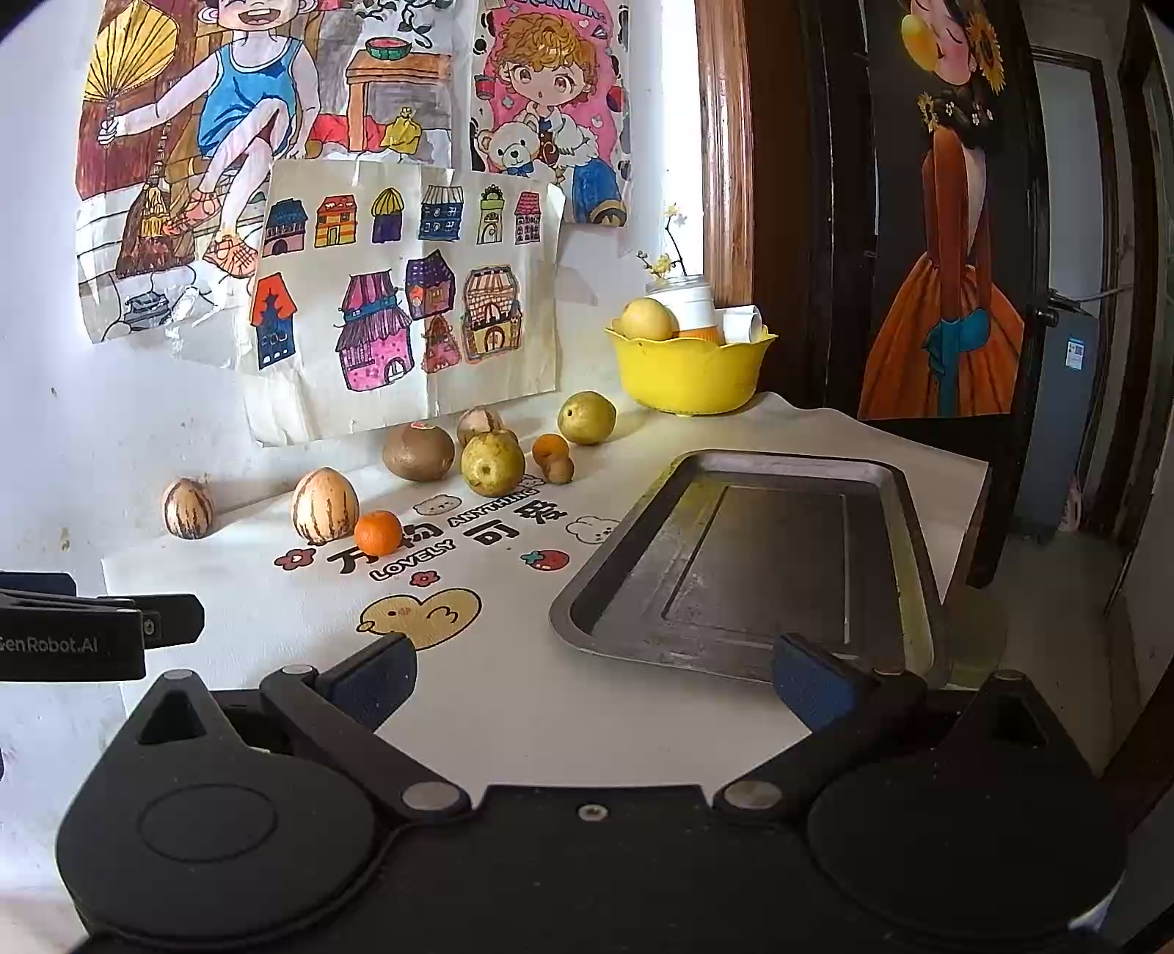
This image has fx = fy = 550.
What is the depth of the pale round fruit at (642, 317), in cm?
59.9
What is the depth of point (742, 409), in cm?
65.7
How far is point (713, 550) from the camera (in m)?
0.358
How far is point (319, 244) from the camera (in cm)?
39.5
